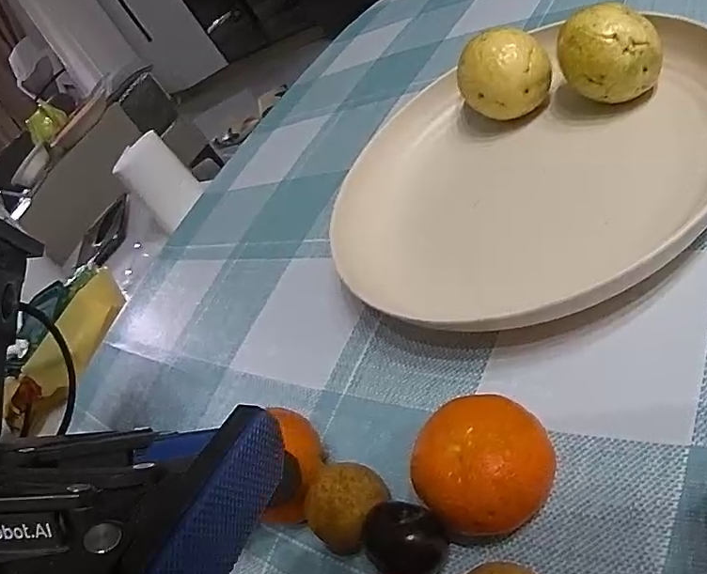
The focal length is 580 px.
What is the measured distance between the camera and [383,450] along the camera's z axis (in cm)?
20.5

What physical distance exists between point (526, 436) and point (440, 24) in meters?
0.408

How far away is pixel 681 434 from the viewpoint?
139 mm

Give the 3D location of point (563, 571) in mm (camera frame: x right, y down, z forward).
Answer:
(52, 79, 137)

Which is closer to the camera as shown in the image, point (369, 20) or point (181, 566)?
point (181, 566)

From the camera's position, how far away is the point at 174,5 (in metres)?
2.819

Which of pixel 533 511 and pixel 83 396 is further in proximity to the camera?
pixel 83 396

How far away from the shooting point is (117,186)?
1.271m

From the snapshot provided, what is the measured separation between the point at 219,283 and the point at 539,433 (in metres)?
0.265

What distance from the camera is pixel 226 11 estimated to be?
275.4cm

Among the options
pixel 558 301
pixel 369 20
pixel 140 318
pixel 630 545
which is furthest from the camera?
pixel 369 20

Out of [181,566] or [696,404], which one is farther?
[696,404]

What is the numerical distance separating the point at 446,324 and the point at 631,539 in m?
0.089

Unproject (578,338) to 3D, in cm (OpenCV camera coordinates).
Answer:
(7.4, 1.8, 18.1)

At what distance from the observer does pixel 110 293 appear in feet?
2.196

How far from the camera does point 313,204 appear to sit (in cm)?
35.9

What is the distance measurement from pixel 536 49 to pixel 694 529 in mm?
221

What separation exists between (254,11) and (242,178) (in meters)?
2.572

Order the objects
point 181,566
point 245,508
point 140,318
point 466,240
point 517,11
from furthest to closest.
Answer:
point 140,318 → point 517,11 → point 466,240 → point 245,508 → point 181,566

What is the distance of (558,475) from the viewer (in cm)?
15.6

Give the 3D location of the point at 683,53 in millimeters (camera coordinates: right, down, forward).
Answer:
(147, -110, 219)

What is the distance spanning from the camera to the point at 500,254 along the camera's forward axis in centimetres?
22.5

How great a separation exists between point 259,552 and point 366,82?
367mm
